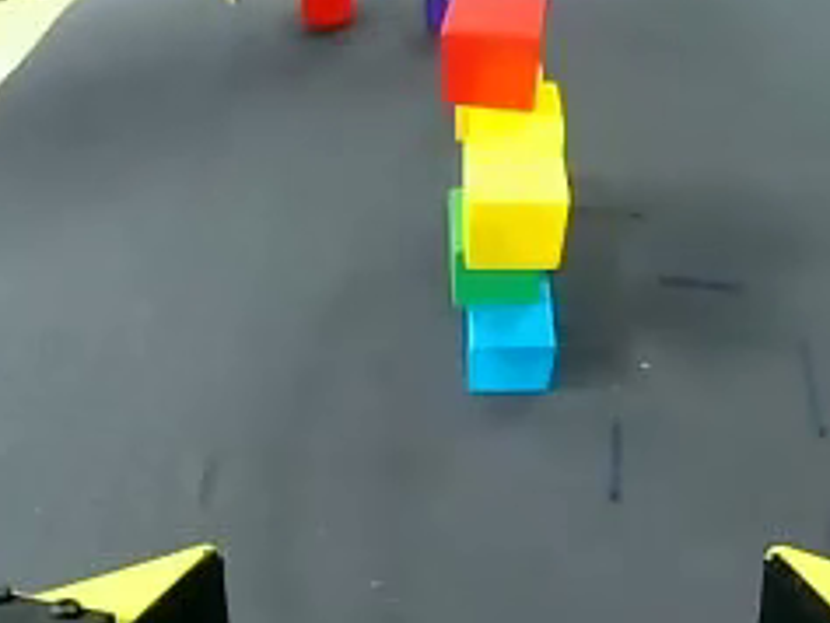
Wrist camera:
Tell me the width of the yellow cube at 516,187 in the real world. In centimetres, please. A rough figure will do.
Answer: Probably around 3 centimetres.
